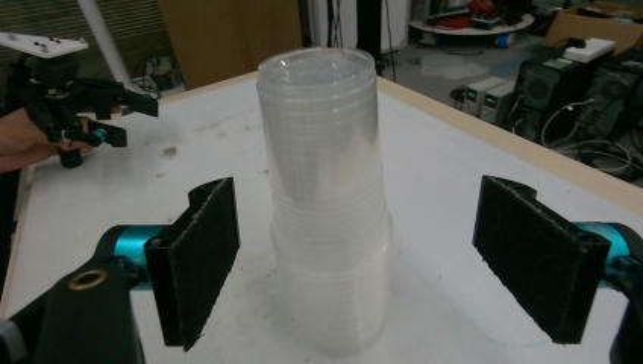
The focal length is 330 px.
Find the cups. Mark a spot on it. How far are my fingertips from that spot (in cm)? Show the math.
Where the fingertips would meet: at (347, 200), depth ~ 11.2 cm
Cups: at (326, 197), depth ~ 14.2 cm
Forward = object depth - fingertip depth = 14.2 - 11.2 = 3.0 cm
Right of the fingertips ~ -0.6 cm
Down from the fingertips ~ 0.1 cm
Total distance = sqrt(forward**2 + right**2 + down**2) = sqrt(3.0**2 + (-0.6)**2 + 0.1**2) = 3.1 cm
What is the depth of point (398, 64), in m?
2.457
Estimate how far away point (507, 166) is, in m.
0.361
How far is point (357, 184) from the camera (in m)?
0.141
